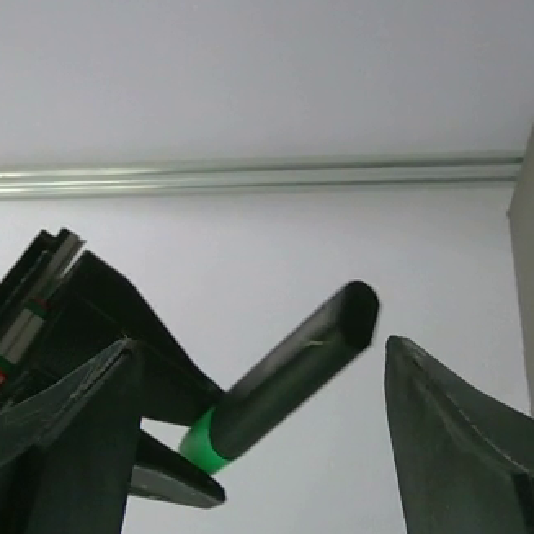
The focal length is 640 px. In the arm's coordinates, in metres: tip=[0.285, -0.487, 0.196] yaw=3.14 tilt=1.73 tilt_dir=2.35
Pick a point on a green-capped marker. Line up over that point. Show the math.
Green-capped marker: at (291, 364)
Spot straight below the gripper: right of the image
Error right in the image ≈ 0.021 m, ignoring height (the point only appears left of the landing spot because of the viewpoint)
Error up in the image ≈ 0.007 m
Image right, in the arm's axes = (cos(yaw), sin(yaw)) = (cos(3.14), sin(3.14)) = (-1.000, 0.002)
Image up, in the arm's axes = (-sin(yaw), cos(yaw)) = (-0.002, -1.000)
Move = error right · image right + error up · image up = 0.021 · (-1.000, 0.002) + 0.007 · (-0.002, -1.000) = (-0.021, -0.007) m
Target = tip + move = (0.285, -0.487) + (-0.021, -0.007) = (0.264, -0.494) m
Length of the move = √((-0.021)² + (-0.007)²) = 0.022 m
Lined up already (within 0.02 m)? 0.022 ≥ 0.02, so no
